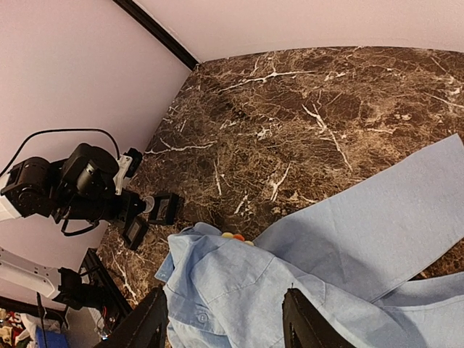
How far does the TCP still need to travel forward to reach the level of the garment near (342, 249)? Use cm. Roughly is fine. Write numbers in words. Sixteen centimetres
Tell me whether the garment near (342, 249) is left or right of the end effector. Right
